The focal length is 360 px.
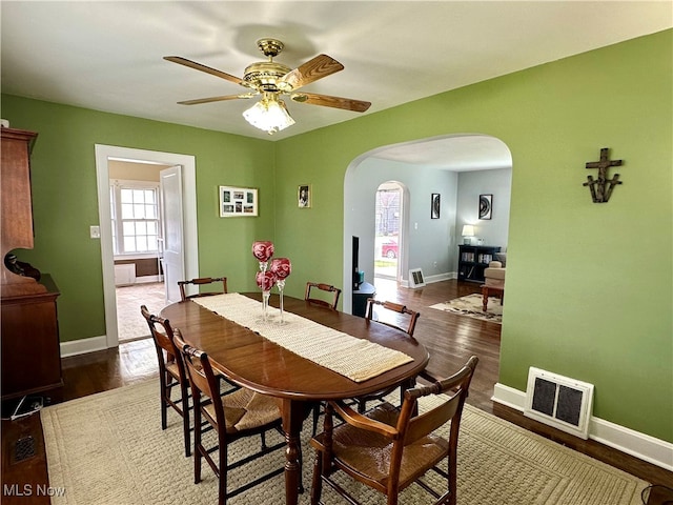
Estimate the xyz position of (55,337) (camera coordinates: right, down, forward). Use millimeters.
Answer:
(-2089, 629, 2639)

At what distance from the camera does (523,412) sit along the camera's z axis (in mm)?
2545

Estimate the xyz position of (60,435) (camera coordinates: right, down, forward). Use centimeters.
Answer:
(-173, 114, 222)

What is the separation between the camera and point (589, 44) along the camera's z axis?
6.82 ft

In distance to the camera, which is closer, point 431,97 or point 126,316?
point 431,97

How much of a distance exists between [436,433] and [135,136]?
3906mm

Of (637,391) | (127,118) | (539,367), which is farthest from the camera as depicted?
(127,118)

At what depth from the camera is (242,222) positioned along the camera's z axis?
4594 millimetres

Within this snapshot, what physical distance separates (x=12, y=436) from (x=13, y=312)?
797mm

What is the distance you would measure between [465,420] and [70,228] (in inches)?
151

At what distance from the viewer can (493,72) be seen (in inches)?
97.4

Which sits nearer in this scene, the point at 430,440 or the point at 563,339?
the point at 430,440

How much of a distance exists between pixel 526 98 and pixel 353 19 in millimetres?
1357

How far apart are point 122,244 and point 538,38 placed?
7.31 metres

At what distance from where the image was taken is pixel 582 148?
222 cm

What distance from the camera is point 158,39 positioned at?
2.04m

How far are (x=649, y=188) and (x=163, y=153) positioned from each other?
4177 millimetres

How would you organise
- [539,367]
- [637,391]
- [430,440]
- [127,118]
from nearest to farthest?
[430,440] → [637,391] → [539,367] → [127,118]

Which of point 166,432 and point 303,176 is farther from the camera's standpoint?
point 303,176

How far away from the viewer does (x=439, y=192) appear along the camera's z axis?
7.82 m

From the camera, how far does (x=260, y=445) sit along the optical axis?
2137mm

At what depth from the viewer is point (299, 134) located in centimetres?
438

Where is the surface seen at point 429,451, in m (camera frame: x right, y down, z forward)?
(0.38, 0.82, 1.47)
